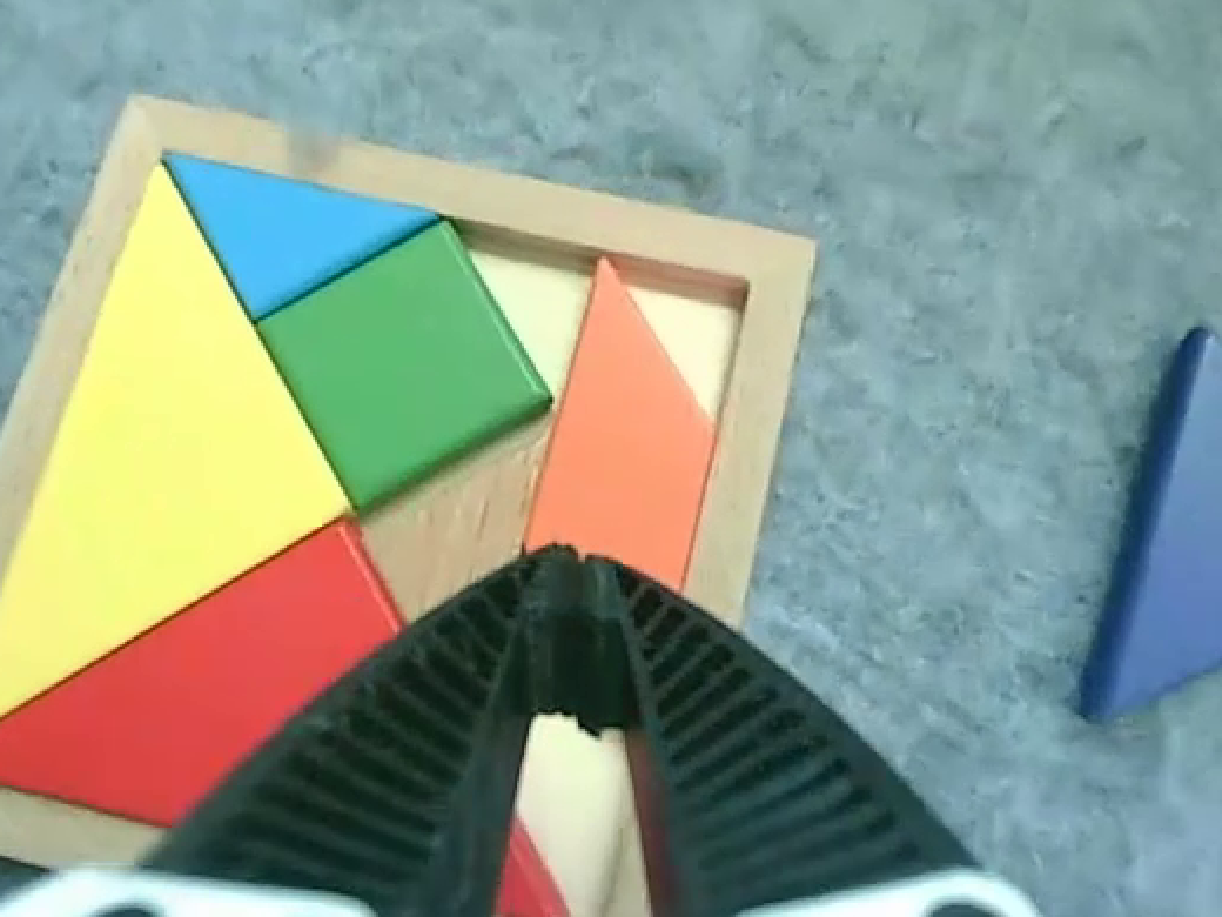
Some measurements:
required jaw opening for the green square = 34 mm
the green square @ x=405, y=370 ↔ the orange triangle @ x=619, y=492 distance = 39 mm
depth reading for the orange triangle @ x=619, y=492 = 165 mm
